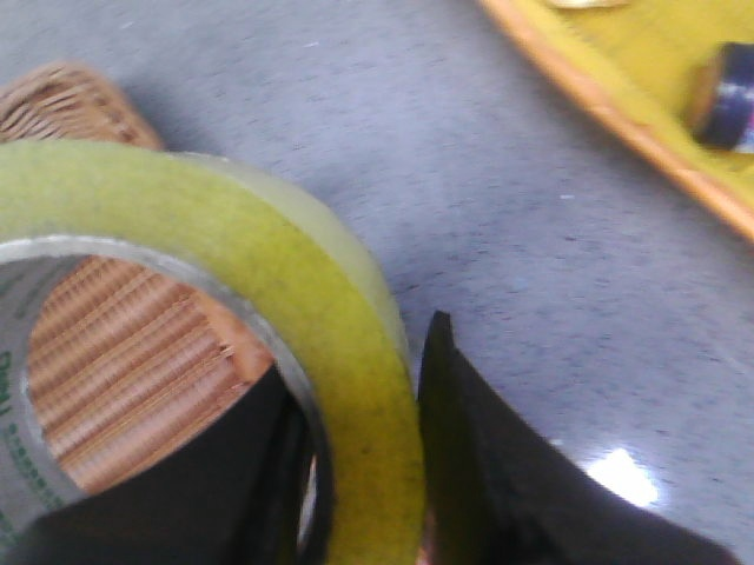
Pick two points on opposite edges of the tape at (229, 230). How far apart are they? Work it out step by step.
Physical size: about 7.7 cm
Edges: (40, 142), (422, 466)
Apparent size = sqrt((422 - 40)^2 + (466 - 142)^2) = 501 px
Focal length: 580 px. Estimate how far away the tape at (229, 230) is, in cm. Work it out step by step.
Depth = focal length * physical size / apparent size = 580 * 7.7 / 501 = 8.9 cm
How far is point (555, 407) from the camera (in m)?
0.284
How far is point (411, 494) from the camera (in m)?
0.095
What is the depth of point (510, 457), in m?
0.076
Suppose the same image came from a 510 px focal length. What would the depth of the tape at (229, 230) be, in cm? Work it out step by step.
Depth = focal length * physical size / apparent size = 510 * 7.7 / 501 = 7.8 cm
